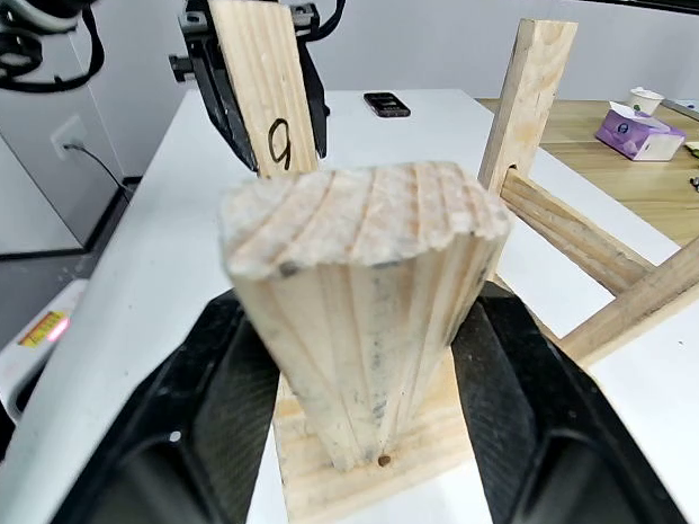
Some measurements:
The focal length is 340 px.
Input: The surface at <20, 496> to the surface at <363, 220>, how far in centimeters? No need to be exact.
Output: 30 cm.
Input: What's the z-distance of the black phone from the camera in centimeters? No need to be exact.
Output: 78 cm.
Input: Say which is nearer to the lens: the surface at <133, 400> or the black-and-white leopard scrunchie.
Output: Can't see any black-and-white leopard scrunchie.
